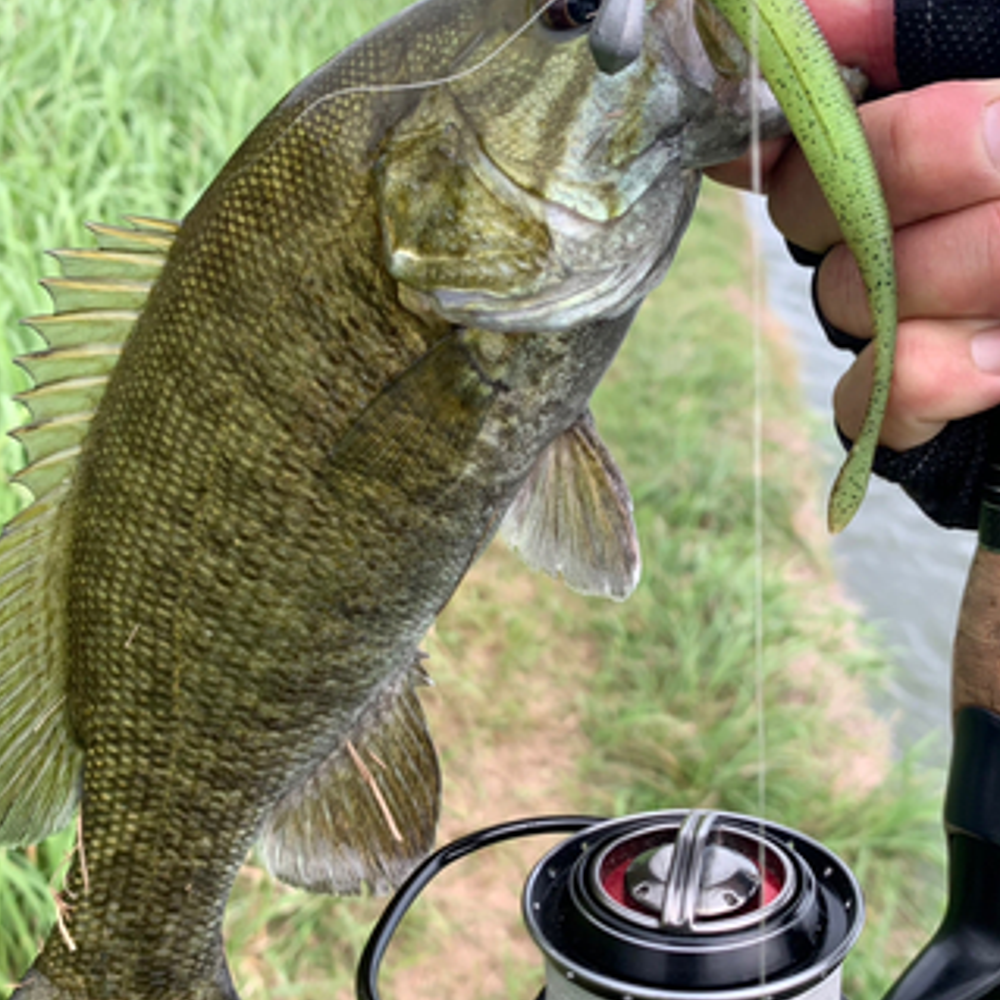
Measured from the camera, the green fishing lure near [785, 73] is 29 cm away.
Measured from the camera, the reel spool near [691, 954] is 29 cm away.
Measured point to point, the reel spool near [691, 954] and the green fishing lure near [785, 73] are 13 cm apart.
